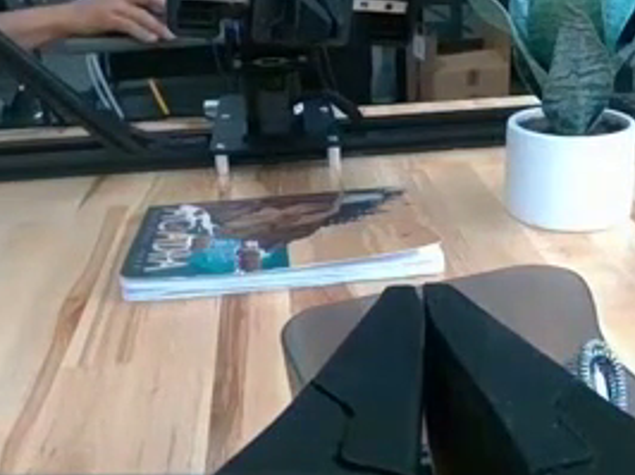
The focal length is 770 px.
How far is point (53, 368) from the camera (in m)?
0.432
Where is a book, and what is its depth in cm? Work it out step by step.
Location: (309, 239)
Edges: (128, 255), (427, 230)
Apparent size = √((427 − 128)² + (255 − 230)²) = 300 px
Physical size ≈ 21.7 cm
Depth = focal length × physical size / apparent size = 770 × 21.7 / 300 = 55.7 cm
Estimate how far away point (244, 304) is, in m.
0.492
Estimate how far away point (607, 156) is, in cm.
55.8
